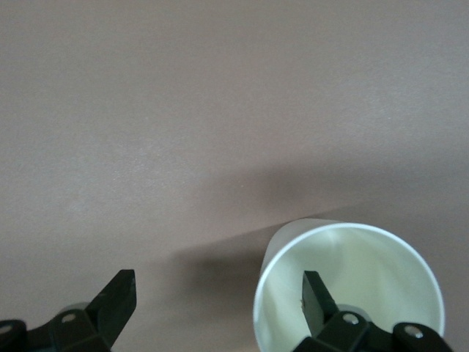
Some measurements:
Find the depth of the white plastic cup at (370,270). I need it in cm.

18.0 cm

Which way, and how far, should the hand shift sideways to be centered on the white plastic cup, in cm?

Right: 9.5 cm

